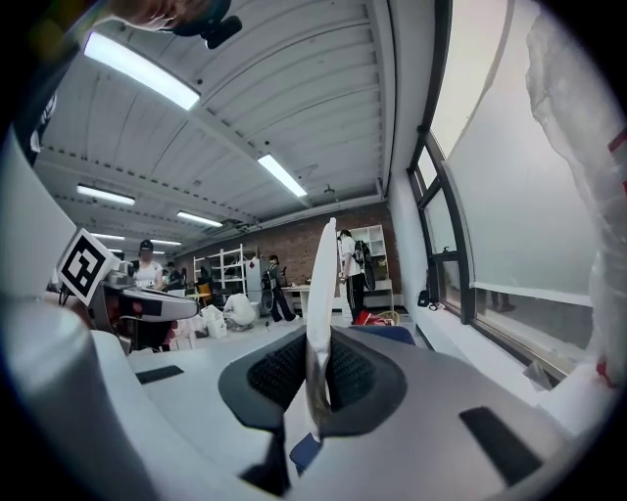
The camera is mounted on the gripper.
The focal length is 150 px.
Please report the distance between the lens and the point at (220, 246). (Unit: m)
5.570 m
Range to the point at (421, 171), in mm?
1987 mm
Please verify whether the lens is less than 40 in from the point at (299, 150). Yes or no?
no
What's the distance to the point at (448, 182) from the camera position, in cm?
120.9 cm
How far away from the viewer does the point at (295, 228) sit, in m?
4.365 m
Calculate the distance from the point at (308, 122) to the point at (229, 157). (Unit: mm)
1382 mm
